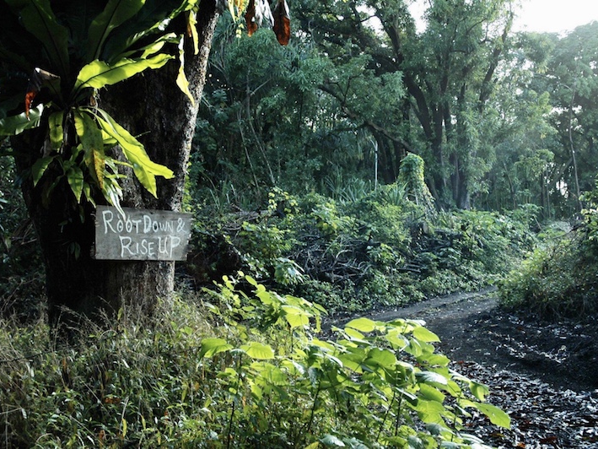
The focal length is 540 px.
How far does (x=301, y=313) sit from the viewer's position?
217cm

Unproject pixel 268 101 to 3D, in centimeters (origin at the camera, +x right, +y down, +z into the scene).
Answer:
(-73, -294, 1299)

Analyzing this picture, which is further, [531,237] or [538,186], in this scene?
[538,186]

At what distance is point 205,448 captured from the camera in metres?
2.10

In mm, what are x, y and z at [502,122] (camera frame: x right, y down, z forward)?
(6608, -3305, 17725)

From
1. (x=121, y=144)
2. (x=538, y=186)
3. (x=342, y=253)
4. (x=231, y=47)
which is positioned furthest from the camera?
(x=538, y=186)

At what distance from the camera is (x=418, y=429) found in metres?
3.20

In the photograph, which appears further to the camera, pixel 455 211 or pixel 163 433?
pixel 455 211

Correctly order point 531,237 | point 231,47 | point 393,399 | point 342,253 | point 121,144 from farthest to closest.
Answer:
point 531,237
point 231,47
point 342,253
point 121,144
point 393,399

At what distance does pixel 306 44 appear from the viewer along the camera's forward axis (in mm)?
14630

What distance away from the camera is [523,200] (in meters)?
22.8

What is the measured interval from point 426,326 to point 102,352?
4679mm

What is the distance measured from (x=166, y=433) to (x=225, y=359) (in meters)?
0.63

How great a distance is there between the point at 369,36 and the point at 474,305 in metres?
12.3

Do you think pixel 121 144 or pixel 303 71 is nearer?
pixel 121 144

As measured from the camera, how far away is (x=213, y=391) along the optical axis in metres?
2.60

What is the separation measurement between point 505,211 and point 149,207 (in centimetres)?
1690

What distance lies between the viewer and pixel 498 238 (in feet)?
43.8

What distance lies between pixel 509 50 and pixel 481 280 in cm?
899

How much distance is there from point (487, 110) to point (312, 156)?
19.4 feet

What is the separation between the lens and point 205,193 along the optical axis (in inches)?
396

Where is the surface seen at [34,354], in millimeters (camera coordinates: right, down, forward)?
(-1294, 637, 2629)

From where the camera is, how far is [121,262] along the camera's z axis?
3.11 metres
